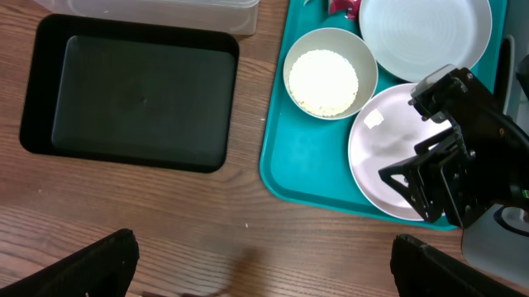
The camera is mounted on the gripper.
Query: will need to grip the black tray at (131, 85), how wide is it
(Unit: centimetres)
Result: 26.5 centimetres
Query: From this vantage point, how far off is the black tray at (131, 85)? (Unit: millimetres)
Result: 387 millimetres
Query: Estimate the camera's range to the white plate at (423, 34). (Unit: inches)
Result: 15.3 inches
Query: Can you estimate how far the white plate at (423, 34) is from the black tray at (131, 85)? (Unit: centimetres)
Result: 43.2 centimetres
